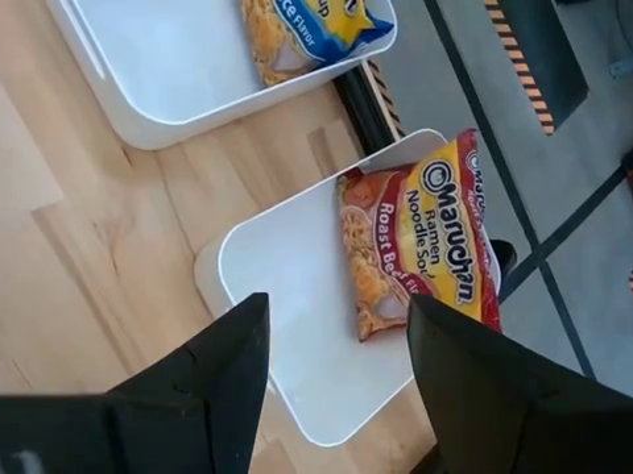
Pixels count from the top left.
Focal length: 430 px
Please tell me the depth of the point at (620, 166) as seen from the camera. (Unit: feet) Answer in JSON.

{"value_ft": 7.9}

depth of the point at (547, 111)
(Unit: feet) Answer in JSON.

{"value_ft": 6.8}

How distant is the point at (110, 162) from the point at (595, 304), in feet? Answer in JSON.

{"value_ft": 7.9}

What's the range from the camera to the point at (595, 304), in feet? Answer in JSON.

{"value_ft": 7.0}

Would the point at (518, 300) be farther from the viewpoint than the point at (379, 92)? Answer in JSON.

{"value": true}

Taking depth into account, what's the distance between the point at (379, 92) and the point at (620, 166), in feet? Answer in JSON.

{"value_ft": 8.6}

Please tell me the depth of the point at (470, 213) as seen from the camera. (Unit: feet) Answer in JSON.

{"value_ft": 0.9}

